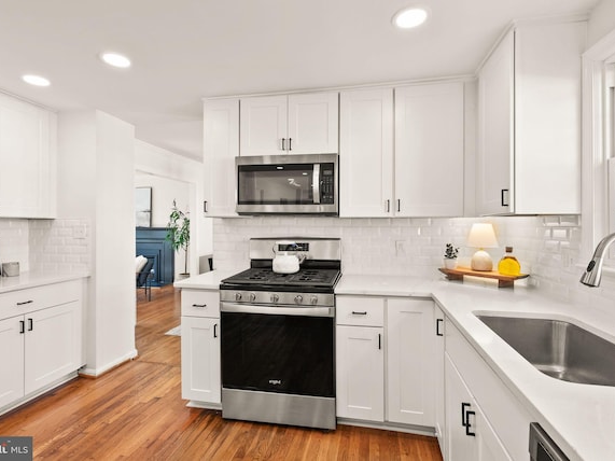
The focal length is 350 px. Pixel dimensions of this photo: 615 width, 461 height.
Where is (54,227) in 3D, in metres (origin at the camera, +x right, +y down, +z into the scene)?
(-2.27, -0.02, 3.11)

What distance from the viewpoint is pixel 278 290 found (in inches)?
88.0

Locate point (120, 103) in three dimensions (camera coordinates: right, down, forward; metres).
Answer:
(-1.56, -1.06, 2.91)

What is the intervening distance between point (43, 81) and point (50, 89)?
0.16 m

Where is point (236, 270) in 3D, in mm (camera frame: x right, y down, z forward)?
(-610, 347, 3005)

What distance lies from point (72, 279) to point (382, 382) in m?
2.55

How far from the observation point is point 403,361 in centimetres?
217

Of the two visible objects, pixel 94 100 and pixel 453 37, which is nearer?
pixel 453 37

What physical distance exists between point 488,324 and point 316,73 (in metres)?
1.85

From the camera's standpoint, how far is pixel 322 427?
7.32ft

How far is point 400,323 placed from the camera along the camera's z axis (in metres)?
2.17

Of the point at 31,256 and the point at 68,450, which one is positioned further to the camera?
the point at 31,256

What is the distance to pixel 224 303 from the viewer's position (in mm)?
2309

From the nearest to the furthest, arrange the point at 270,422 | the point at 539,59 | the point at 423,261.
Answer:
the point at 539,59
the point at 270,422
the point at 423,261

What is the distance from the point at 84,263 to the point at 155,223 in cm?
434

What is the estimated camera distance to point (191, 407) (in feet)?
8.24

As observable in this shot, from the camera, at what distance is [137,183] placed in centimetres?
720

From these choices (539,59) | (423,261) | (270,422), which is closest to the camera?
(539,59)

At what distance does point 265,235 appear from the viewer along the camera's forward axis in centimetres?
297

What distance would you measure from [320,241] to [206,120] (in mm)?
1335

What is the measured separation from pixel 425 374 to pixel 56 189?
11.0 ft

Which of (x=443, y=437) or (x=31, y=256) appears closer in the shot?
(x=443, y=437)

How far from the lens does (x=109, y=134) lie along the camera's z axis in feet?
10.4
